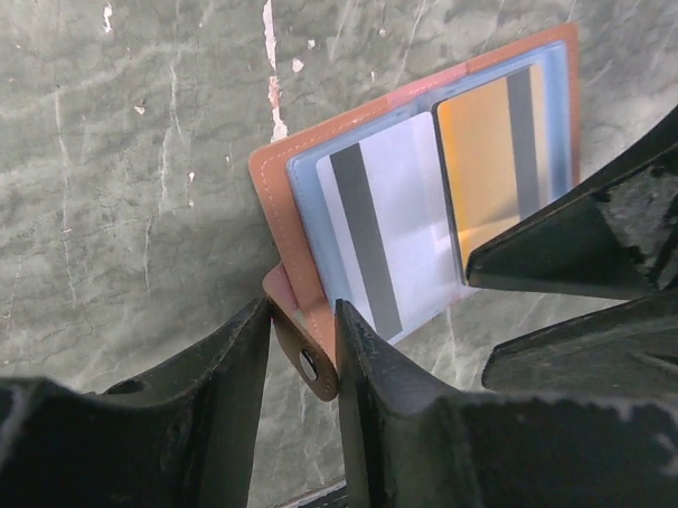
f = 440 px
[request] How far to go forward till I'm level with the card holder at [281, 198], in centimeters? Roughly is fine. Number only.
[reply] 3
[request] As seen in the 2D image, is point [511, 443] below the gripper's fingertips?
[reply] yes
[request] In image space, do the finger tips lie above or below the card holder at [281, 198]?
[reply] below
